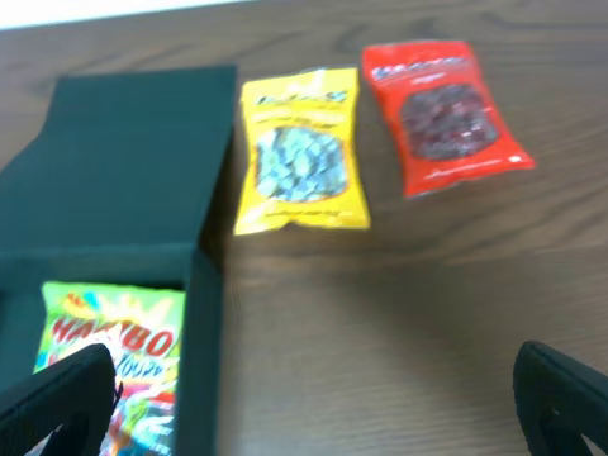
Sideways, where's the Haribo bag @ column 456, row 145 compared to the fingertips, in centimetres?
Roughly 12.6 cm right.
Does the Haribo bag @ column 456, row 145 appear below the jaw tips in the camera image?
No.
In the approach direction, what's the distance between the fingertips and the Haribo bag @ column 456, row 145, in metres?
It's 0.280 m.
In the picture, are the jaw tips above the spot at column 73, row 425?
Yes.
